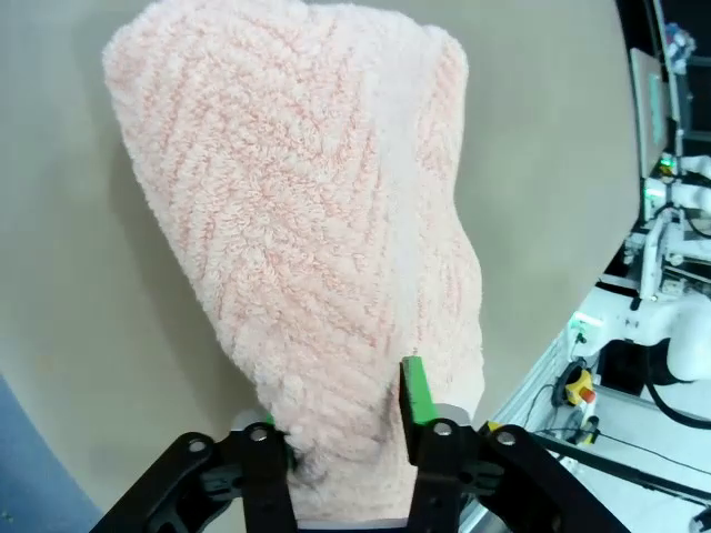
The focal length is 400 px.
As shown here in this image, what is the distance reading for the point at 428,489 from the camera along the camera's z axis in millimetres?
90

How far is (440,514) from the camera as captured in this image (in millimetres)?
80

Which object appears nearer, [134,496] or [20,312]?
[134,496]

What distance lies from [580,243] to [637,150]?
0.546 metres

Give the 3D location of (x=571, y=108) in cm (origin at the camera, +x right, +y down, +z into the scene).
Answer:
(30.5, -23.2, 47.8)

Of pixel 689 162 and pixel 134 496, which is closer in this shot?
pixel 134 496

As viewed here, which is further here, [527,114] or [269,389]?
[527,114]

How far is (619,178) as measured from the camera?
70.0 centimetres

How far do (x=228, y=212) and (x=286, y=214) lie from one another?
0.069 feet

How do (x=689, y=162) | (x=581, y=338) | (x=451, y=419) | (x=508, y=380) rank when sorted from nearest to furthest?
(x=451, y=419), (x=508, y=380), (x=581, y=338), (x=689, y=162)

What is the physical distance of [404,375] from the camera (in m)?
0.148

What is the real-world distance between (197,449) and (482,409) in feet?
1.234

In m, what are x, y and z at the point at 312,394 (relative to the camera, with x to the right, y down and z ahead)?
(-0.016, 0.046, 0.146)

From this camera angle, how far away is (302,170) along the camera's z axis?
0.145 m

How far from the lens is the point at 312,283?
0.487 feet

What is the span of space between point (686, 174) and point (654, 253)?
670mm

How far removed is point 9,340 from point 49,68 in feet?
0.405

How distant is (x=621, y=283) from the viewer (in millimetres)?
1825

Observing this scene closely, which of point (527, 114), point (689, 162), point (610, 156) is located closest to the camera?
point (527, 114)

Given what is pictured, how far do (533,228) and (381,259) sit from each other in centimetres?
33.8

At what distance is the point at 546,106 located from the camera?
0.419 metres

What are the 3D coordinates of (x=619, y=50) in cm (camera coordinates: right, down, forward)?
(61.4, -51.6, 68.8)

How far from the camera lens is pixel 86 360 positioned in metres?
0.160
